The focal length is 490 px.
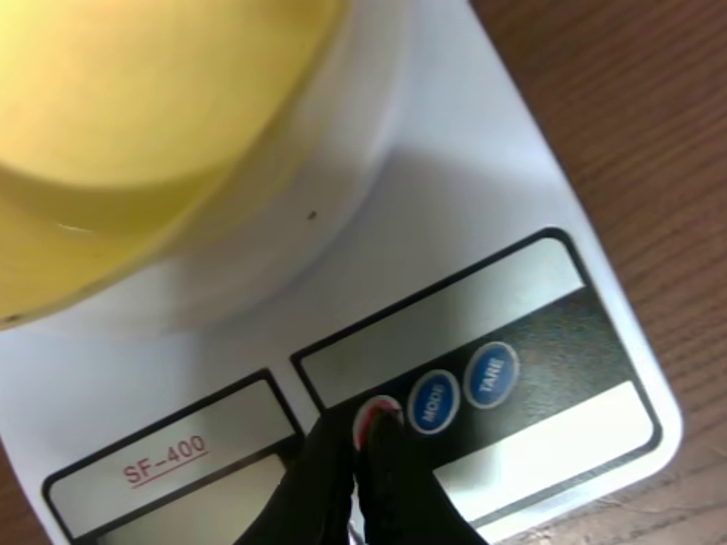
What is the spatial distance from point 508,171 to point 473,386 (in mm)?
48

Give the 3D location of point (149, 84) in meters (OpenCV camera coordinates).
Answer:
(-0.044, -0.038, 0.099)

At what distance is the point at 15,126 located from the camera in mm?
101

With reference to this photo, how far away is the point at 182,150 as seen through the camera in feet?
0.32

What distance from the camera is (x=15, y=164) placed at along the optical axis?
0.332 feet

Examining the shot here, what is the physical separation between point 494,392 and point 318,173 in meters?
0.06

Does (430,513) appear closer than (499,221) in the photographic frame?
Yes

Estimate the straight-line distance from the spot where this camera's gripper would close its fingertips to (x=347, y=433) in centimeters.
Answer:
1.9

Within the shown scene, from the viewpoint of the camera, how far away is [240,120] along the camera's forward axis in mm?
96

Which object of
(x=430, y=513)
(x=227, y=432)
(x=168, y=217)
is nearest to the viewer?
(x=430, y=513)

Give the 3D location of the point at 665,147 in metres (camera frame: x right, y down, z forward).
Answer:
(0.076, -0.032, 0.125)

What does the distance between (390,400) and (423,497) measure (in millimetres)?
49

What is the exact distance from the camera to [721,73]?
123 mm

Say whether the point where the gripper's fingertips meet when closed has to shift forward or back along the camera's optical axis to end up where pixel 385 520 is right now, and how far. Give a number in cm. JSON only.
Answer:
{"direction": "back", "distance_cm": 3.3}

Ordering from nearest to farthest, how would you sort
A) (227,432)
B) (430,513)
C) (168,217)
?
1. (430,513)
2. (168,217)
3. (227,432)

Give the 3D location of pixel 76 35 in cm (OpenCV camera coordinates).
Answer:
(-6.0, -4.9, 10.1)

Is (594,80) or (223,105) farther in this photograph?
(594,80)

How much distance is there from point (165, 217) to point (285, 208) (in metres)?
0.02

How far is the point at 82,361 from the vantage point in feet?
0.39

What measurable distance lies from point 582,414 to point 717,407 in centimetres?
4.1

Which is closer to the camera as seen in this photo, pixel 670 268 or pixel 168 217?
pixel 168 217

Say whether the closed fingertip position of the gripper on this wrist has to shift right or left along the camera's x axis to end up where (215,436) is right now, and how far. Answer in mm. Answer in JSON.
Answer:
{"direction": "left", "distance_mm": 33}

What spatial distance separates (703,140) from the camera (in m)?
0.12

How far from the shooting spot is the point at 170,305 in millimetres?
107

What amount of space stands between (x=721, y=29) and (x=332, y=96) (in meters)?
0.10

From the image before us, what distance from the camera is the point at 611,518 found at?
125mm

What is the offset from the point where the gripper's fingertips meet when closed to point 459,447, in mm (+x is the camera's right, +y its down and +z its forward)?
(24, 6, 18)
